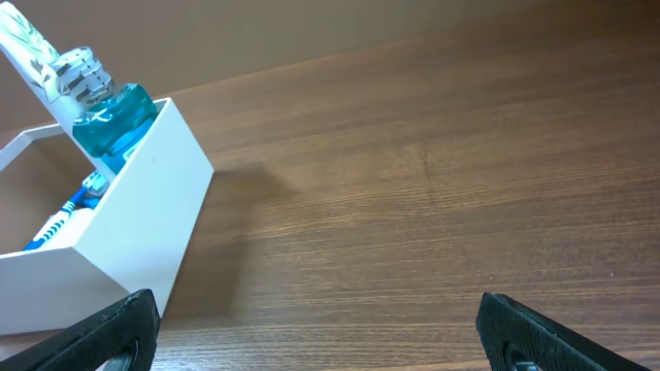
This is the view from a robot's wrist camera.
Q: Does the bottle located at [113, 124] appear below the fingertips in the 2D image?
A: No.
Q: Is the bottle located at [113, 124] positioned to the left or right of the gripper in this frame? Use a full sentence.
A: Compared with the jaws, the bottle located at [113, 124] is off to the left.
